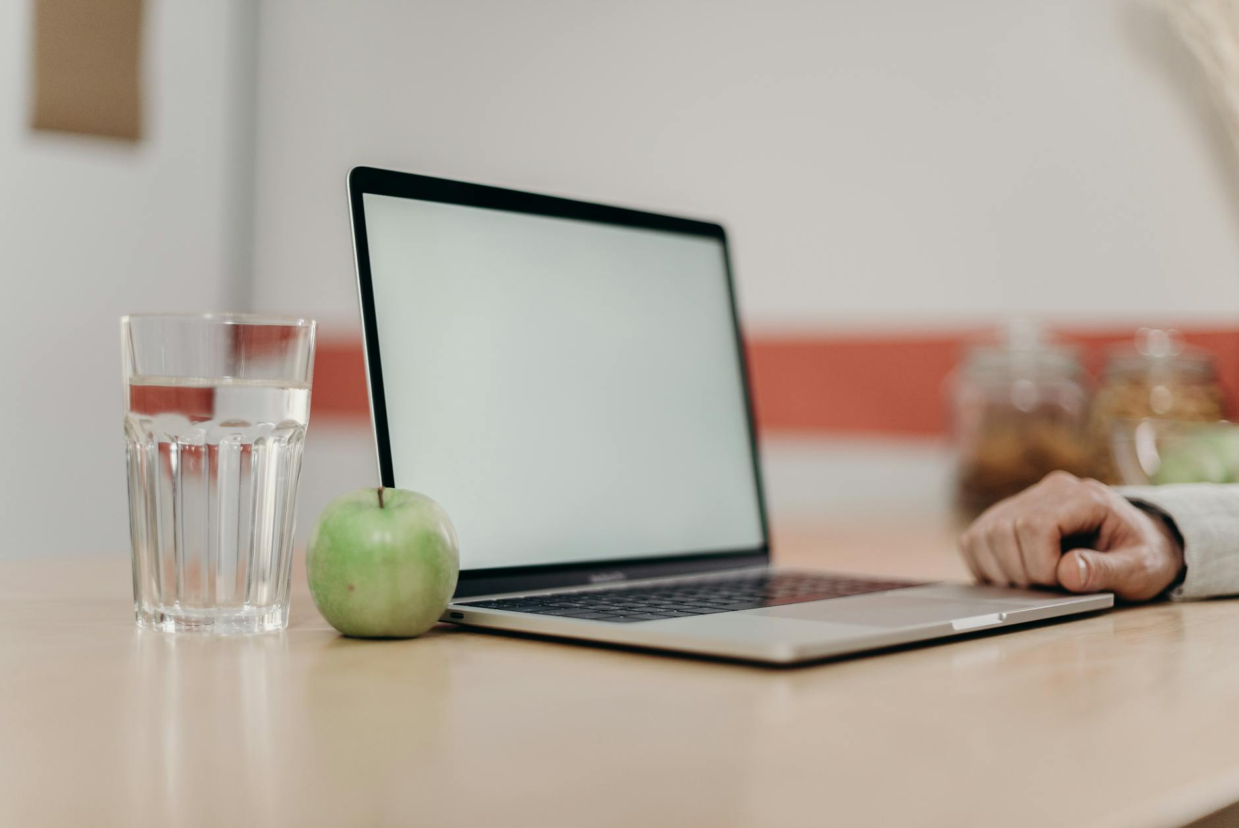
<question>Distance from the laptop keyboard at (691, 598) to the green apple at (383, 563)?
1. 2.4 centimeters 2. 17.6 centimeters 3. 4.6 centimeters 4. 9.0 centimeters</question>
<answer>2</answer>
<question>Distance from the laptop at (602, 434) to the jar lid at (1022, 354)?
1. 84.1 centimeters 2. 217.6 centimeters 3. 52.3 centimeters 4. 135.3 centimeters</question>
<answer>3</answer>
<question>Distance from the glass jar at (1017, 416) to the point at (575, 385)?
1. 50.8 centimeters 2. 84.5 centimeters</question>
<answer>1</answer>
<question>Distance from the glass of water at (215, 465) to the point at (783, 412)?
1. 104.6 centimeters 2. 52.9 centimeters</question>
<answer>1</answer>
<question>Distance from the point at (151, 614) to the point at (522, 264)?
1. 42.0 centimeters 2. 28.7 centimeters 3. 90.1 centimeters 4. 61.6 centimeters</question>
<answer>2</answer>
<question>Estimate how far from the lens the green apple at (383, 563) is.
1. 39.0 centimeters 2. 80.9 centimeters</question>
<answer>2</answer>
